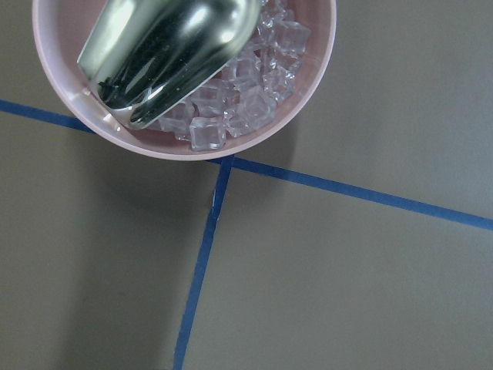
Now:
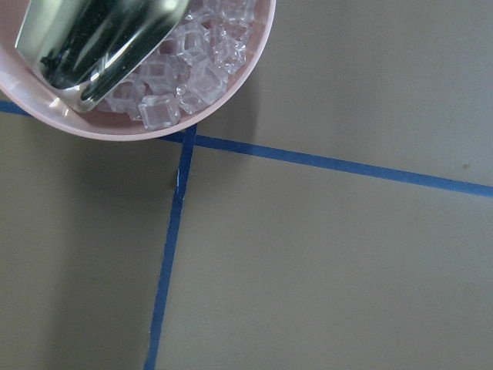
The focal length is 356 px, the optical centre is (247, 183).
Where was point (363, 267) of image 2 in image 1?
[392, 299]
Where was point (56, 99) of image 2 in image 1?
[109, 115]
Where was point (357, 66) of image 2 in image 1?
[395, 101]
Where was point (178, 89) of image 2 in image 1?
[225, 112]
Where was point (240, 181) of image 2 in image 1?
[275, 205]
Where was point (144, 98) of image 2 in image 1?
[193, 119]
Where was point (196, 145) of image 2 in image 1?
[234, 167]
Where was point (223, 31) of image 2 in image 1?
[273, 61]
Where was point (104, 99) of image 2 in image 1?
[157, 119]
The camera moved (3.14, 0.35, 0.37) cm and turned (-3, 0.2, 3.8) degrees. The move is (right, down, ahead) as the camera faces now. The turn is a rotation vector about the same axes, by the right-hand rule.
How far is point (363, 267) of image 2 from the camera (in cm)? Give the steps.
In image 1: (392, 299)
Lens distortion: small
With the camera's turn undone = (392, 299) rotated by (3, -0.2, -3.8) degrees = (395, 269)
Disparity in x = 395 - 363 = 32 px
Pixels from centre = 395 - 247 = 148 px
Depth = (focal length * move right - pixels from centre * move ahead) / disparity = (356 * 3.14 - 148 * 0.37) / 32 = (1117.84 - 54.76) / 32 = 1063.08 / 32 = 33.2 cm
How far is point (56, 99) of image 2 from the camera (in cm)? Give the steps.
In image 1: (109, 115)
Lens distortion: small
With the camera's turn undone = (109, 115) rotated by (3, -0.2, -3.8) degrees = (101, 105)
Disparity in x = 101 - 56 = 45 px
Pixels from centre = 101 - 247 = -146 px
Depth = (focal length * move right - pixels from centre * move ahead) / disparity = (356 * 3.14 - (-146) * 0.37) / 45 = (1117.84 - (-54.02)) / 45 = 1171.86 / 45 = 26.0 cm
